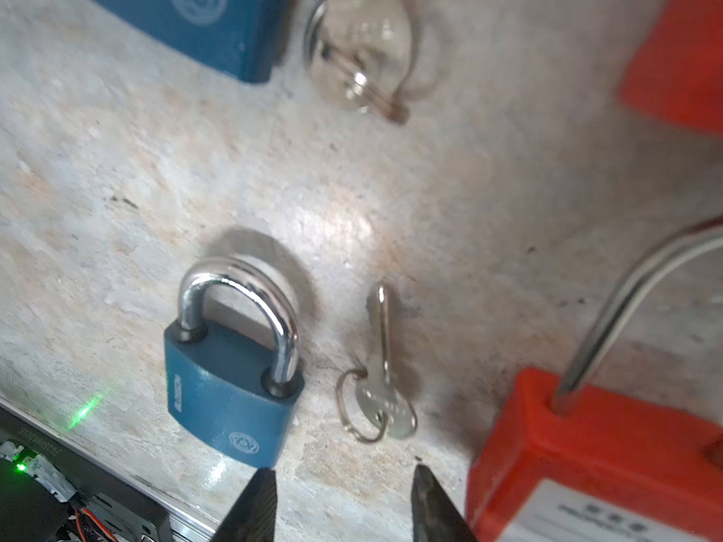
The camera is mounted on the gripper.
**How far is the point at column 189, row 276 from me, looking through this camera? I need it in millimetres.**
Its depth is about 91 mm.

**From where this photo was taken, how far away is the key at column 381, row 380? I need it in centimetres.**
9.7 cm from the camera.

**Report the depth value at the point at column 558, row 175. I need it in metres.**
Close to 0.062 m.

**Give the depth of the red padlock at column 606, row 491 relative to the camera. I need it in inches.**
2.5 in, roughly.

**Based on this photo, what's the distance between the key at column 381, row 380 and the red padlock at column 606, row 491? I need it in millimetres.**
Roughly 52 mm.

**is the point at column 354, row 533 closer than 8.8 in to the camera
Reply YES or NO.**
YES

